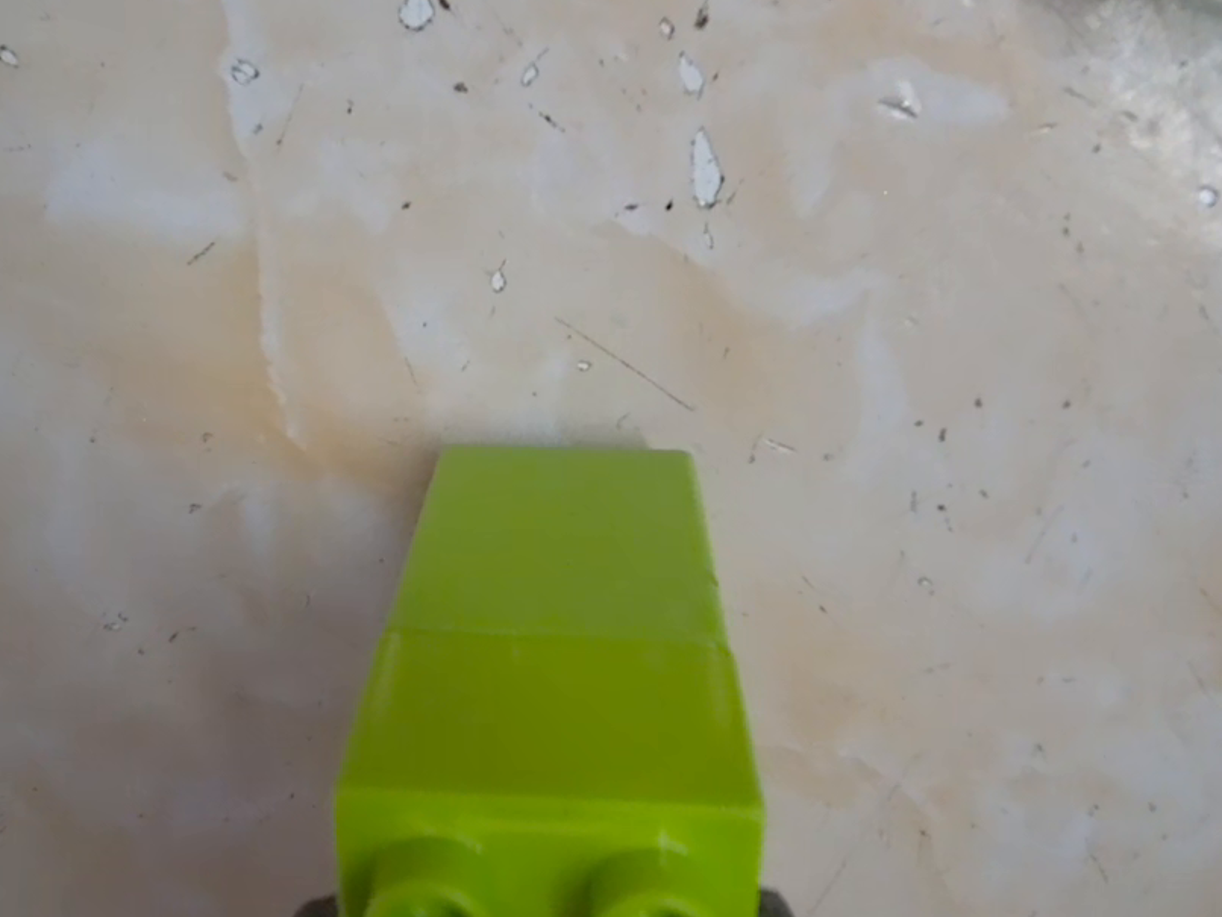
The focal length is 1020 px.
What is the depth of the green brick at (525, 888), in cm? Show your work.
True size ≈ 3.1 cm
Edge pixels: (341, 888), (755, 888)
Size in the image = 755 − 341 = 414 px
Distance = focal length × true size / size in the image = 1020 × 3.1 / 414 = 7.6 cm
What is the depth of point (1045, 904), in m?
0.148
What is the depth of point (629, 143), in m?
0.124
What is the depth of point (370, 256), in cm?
12.8
